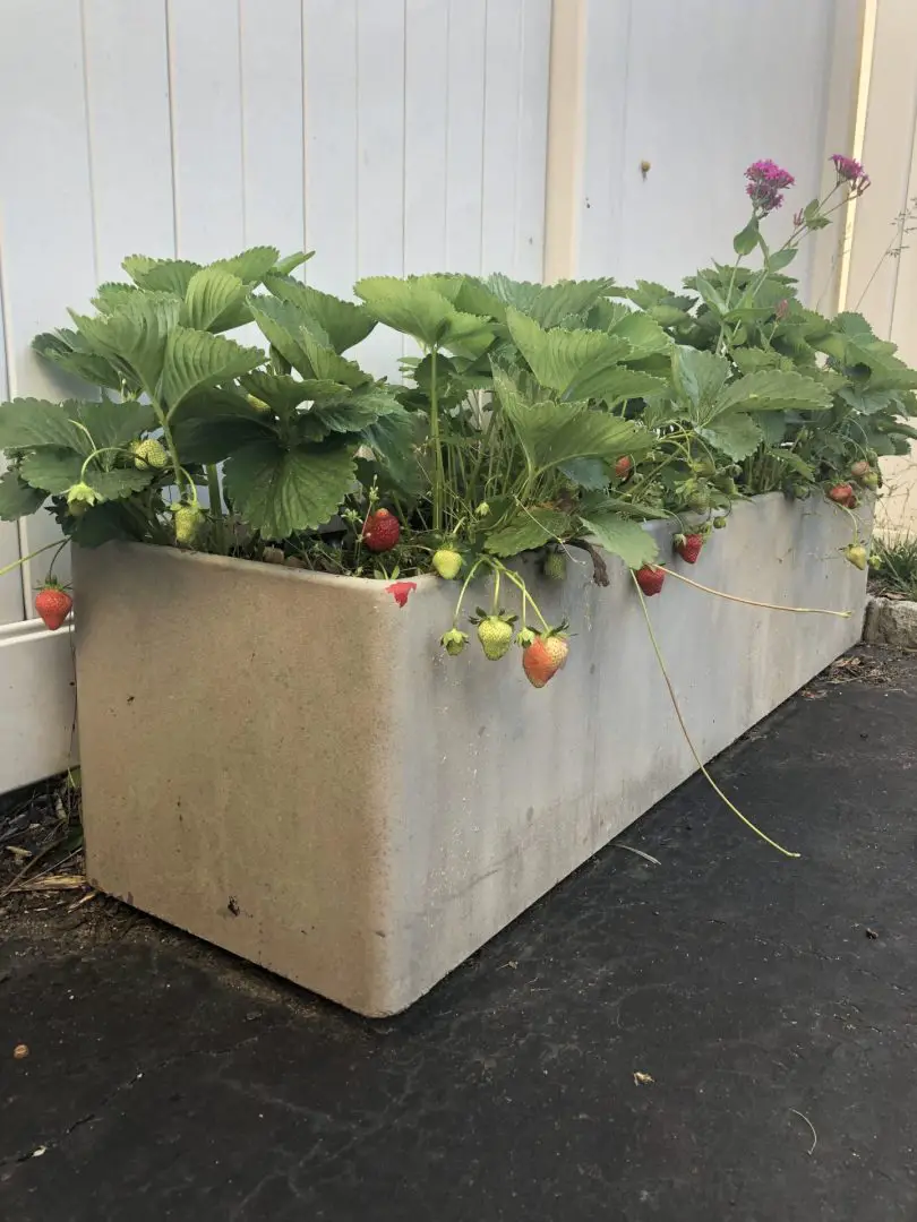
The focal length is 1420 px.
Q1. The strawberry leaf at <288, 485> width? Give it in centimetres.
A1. approx. 8.5 cm

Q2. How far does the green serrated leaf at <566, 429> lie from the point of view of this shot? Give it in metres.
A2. approx. 0.928 m

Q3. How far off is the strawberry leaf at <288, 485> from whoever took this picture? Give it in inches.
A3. approx. 37.0 in

